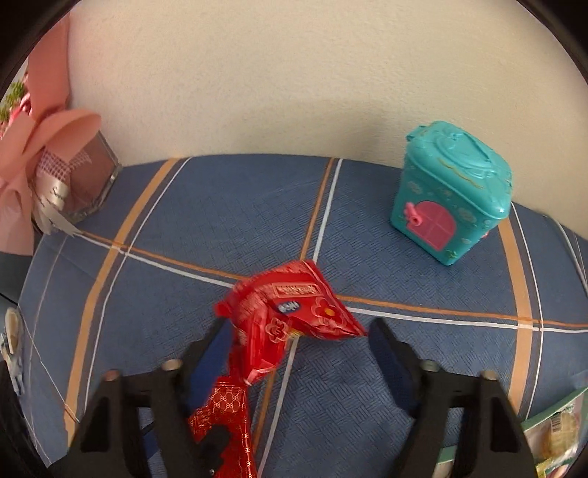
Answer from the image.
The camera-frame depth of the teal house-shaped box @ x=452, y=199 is 112 millimetres.
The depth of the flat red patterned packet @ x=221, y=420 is 117 millimetres.
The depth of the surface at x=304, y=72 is 154 millimetres.
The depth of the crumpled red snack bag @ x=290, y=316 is 122 millimetres.
